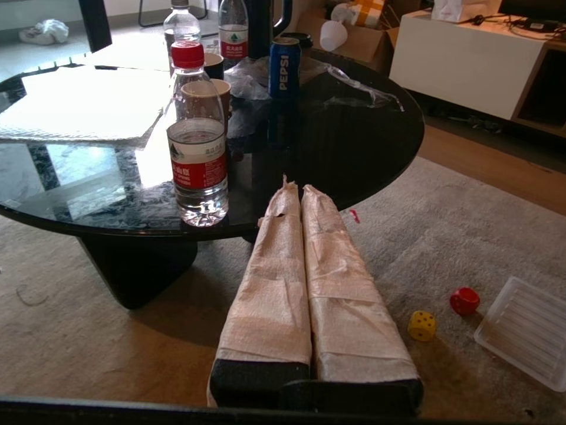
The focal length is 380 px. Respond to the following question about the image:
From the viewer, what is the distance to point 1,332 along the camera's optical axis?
0.848m

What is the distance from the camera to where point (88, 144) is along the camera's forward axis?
0.647 metres

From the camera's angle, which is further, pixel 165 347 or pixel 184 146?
pixel 165 347

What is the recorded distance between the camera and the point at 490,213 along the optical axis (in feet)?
4.335

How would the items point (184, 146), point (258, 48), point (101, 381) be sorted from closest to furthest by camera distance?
point (184, 146) < point (101, 381) < point (258, 48)

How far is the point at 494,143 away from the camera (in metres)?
1.765

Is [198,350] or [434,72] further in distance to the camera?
[434,72]

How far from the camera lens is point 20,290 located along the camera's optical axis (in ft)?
3.109

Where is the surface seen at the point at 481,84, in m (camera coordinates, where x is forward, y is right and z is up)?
(1.701, 0.855, 0.554)

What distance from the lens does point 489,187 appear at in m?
1.453

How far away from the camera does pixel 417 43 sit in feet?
5.973

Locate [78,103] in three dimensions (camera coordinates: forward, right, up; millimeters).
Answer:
(773, -426, 226)

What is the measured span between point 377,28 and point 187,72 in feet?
6.356

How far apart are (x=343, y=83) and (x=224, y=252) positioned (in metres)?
0.554

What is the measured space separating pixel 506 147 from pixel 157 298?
160.7cm

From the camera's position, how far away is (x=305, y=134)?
2.384 feet

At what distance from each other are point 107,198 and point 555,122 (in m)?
1.754

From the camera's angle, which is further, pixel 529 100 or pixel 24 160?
pixel 529 100

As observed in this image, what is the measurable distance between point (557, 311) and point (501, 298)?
5.21 inches

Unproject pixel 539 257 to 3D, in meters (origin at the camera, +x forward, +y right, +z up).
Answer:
(1.155, 0.751, -0.133)

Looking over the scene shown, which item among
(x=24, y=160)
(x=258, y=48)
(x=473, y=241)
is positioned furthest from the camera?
(x=473, y=241)

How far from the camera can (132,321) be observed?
892 millimetres

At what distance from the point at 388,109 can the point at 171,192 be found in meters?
0.519
